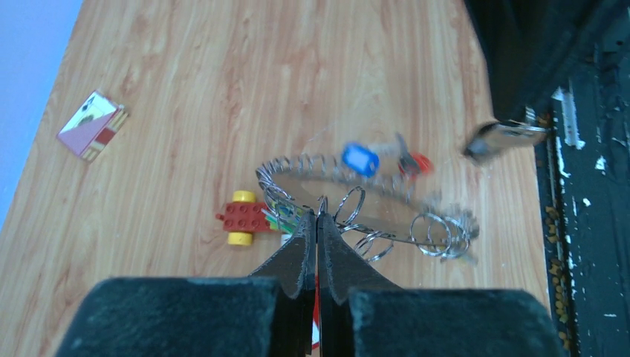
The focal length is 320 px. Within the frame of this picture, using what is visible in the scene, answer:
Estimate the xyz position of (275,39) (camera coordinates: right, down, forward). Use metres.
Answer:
(-0.064, -0.203, 0.459)

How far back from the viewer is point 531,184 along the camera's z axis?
0.335m

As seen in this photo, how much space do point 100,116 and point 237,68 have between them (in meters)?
0.210

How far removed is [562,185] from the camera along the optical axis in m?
0.328

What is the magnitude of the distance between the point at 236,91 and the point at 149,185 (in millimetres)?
174

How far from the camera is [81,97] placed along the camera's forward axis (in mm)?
509

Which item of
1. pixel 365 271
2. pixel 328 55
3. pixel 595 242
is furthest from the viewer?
pixel 328 55

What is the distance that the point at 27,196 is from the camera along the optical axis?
47.3 cm

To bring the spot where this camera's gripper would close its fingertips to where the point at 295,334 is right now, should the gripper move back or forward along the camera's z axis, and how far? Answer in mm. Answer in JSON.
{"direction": "back", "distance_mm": 97}

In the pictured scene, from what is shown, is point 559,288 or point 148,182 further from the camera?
point 148,182

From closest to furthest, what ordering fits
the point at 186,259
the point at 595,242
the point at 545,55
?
the point at 545,55 → the point at 595,242 → the point at 186,259

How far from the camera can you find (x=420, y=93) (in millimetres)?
389

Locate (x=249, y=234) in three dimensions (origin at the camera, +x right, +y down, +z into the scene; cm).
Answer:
(-8.0, 6.0, 36.3)

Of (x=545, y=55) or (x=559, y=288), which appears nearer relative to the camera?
(x=545, y=55)

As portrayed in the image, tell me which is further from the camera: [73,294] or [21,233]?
[21,233]

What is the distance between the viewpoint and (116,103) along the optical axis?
18.27 inches

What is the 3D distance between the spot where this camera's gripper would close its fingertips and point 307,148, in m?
0.258

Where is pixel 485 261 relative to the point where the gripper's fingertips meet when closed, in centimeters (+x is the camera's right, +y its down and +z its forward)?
(16.8, 6.3, 17.4)

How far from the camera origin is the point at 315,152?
397 millimetres

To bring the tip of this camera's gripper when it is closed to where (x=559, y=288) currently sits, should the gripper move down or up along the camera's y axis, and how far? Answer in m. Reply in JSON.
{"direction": "down", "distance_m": 0.087}

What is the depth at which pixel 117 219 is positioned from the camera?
16.90 inches

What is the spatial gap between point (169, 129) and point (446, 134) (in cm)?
37.0

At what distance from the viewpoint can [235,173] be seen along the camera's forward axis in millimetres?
411

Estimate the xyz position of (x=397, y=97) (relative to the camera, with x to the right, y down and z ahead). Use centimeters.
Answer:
(9.5, -10.3, 39.4)

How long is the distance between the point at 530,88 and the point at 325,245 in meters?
0.101

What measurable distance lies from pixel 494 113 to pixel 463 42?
0.301m

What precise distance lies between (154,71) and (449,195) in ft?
1.513
